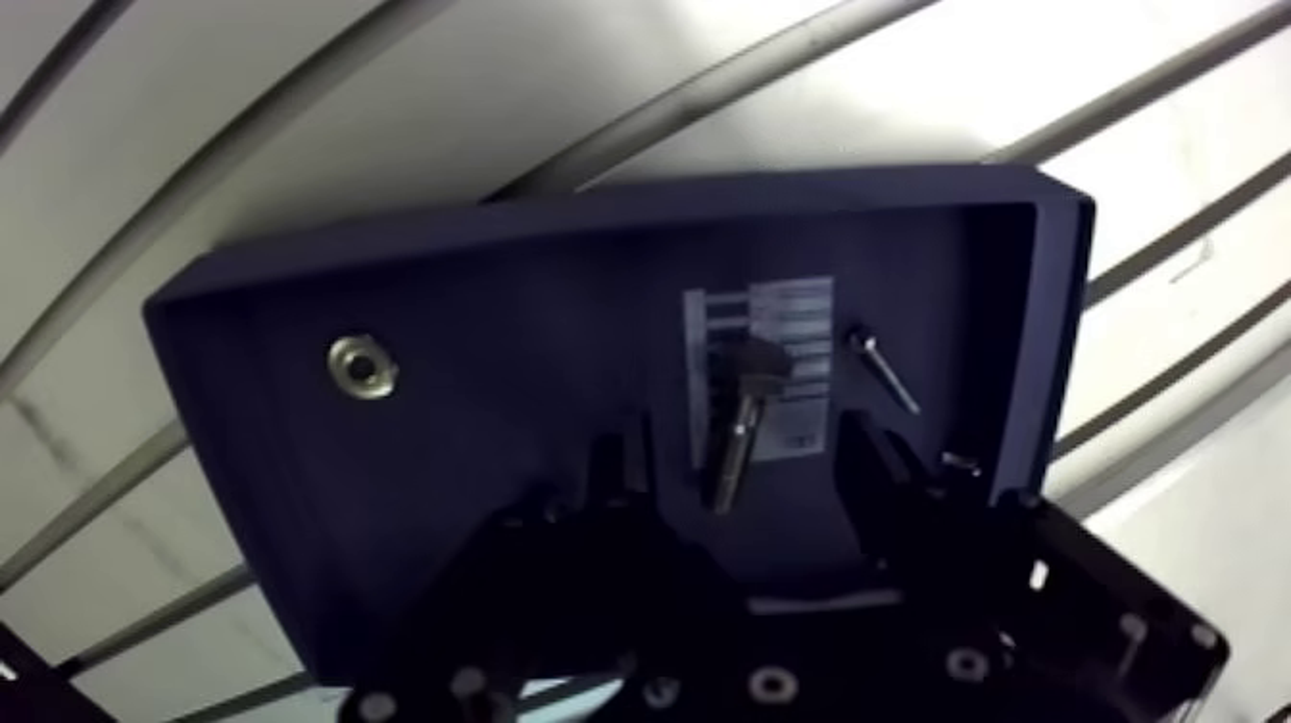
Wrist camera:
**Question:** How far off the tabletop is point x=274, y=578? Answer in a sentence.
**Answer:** Measured up from the tabletop, point x=274, y=578 is at 3.0 cm.

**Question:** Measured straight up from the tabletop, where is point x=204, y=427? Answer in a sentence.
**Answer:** Point x=204, y=427 is 3.1 cm above the tabletop.

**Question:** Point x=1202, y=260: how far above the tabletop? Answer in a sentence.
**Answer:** Measured up from the tabletop, point x=1202, y=260 is at 0.0 cm.

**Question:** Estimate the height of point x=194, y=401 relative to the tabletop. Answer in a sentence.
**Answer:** Relative to the tabletop, the height of point x=194, y=401 is 3.0 cm.

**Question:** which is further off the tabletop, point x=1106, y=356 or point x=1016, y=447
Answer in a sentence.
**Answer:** Of point x=1106, y=356 and point x=1016, y=447, point x=1016, y=447 is higher.

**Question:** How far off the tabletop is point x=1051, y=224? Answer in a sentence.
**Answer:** Measured up from the tabletop, point x=1051, y=224 is at 2.7 cm.

